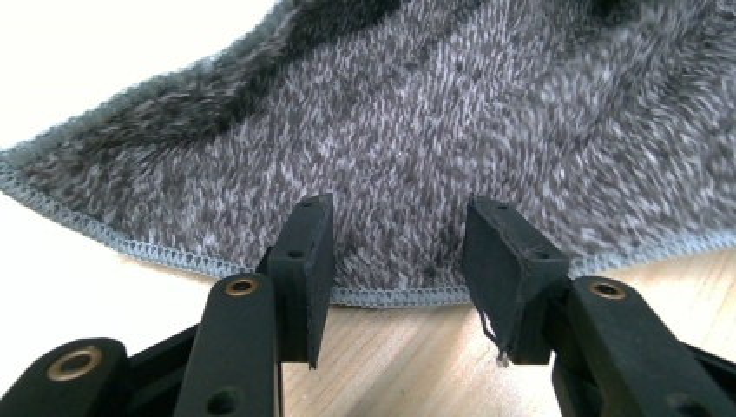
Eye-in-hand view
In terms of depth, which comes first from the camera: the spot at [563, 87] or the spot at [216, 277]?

spot at [216, 277]

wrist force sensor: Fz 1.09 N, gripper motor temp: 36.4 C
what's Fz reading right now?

The wrist force sensor reads an Fz of 1.09 N.

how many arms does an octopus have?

Eight

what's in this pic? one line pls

A robot gripper's two black fingers at the edge of a fuzzy grey cloth on a light wooden surface.

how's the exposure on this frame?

Bright, overexposed on the left

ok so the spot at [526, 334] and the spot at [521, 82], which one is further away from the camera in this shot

spot at [521, 82]

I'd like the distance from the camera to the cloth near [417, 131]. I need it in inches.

4.7

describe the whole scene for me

A fuzzy dark grey cloth with a lighter blue-grey stitched edge lies across a pale wood-grain surface. Two black gripper fingers with brass-coloured fittings reach in from the bottom of the frame, over the cloth's near edge. The left side of the surface is washed out to near white.

